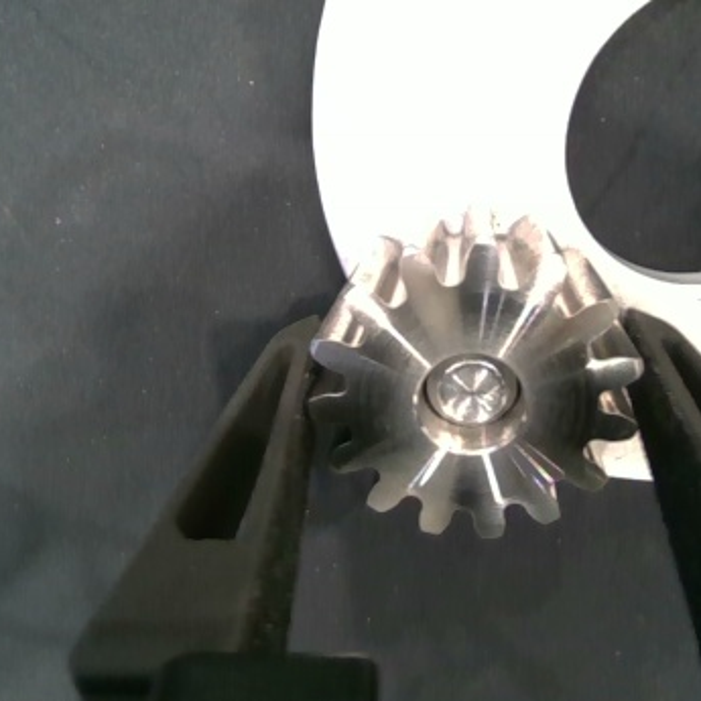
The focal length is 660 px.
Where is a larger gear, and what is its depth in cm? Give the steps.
Pixel: (474, 399)
Opposite edges: (330, 422), (624, 334)
Span in the image = √((624 - 330)² + (422 - 334)²) = 307 px
Physical span ≈ 4.7 cm
Distance from the camera = focal length · physical span / span in the image = 660 · 4.7 / 307 = 10.1 cm
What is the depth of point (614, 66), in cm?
11.6
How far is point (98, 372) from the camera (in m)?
0.151
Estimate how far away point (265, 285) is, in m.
0.139
